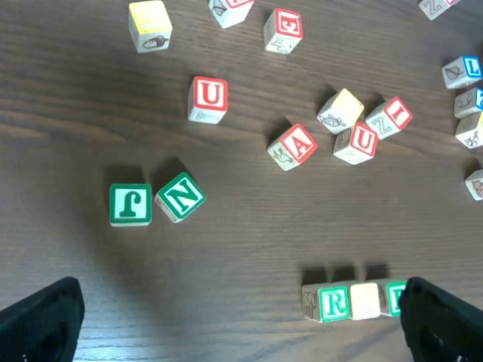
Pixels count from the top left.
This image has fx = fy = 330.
**In the tool frame, what's the up-or-down component of the offset to the numbered cube @ column 282, row 28 from the tool axis?**
up: 66 mm

**Need depth of the red-lettered cube @ column 293, row 147 from the camera.**
roughly 302 mm

**Lateral offset, tool tip to the numbered cube @ column 282, row 28?**
right: 43 mm

**Determine if the red-lettered cube @ column 293, row 147 is positioned left of the end effector. True or false?**
false

**Please estimate how far the numbered cube @ column 282, row 28 lies ahead of the gripper tips along its pointing axis.**
roughly 288 mm

